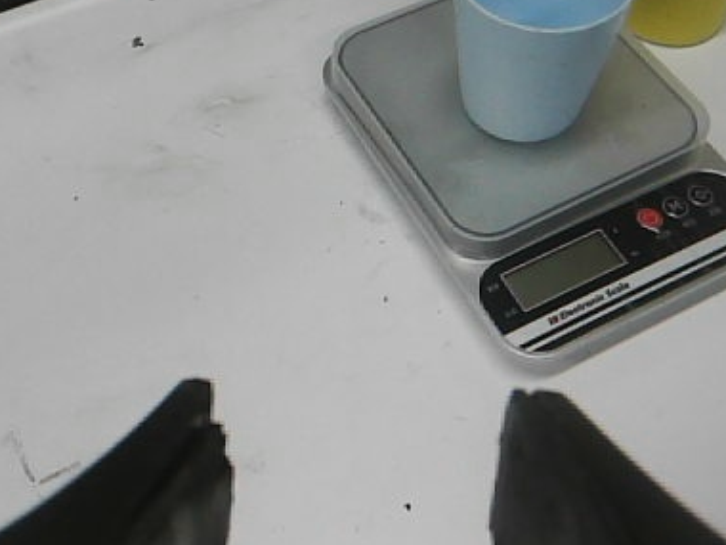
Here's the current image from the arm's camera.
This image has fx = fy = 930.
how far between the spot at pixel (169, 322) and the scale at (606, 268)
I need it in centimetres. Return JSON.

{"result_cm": 19.8}

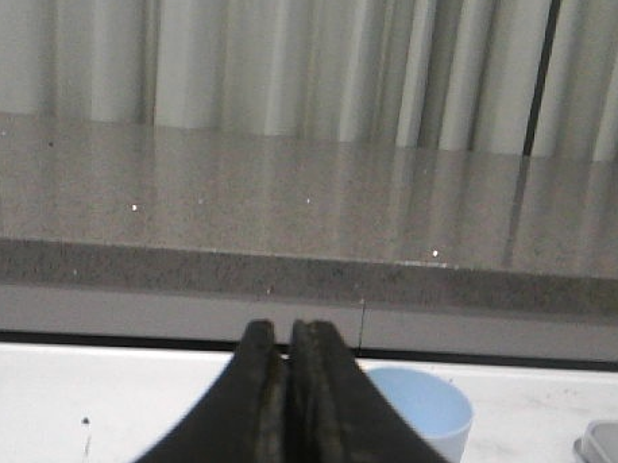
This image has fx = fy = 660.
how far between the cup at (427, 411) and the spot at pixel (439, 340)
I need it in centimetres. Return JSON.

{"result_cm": 20.5}

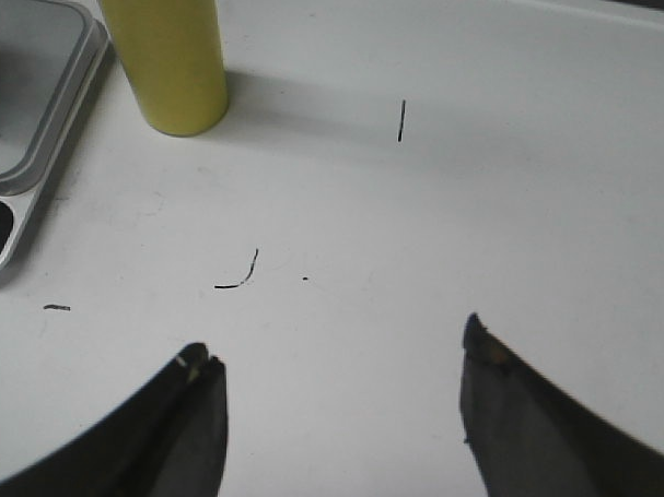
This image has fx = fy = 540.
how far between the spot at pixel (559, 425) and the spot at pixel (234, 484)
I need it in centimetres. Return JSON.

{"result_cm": 25.4}

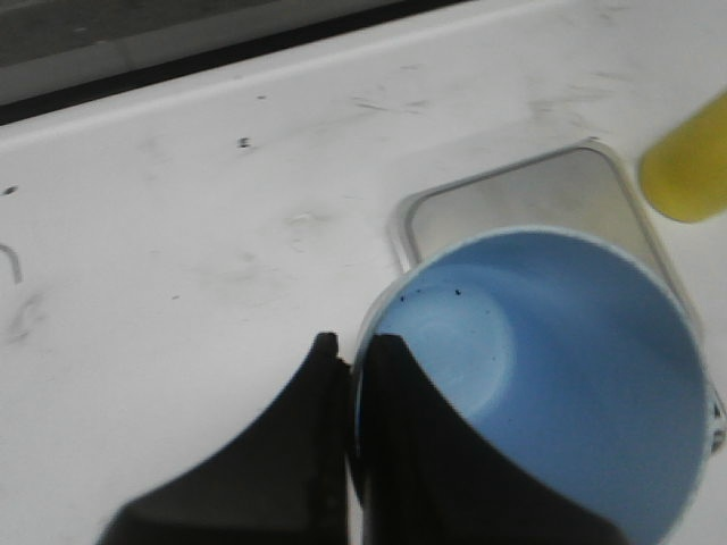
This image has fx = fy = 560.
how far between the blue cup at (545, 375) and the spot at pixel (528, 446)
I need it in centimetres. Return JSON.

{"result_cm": 2.2}

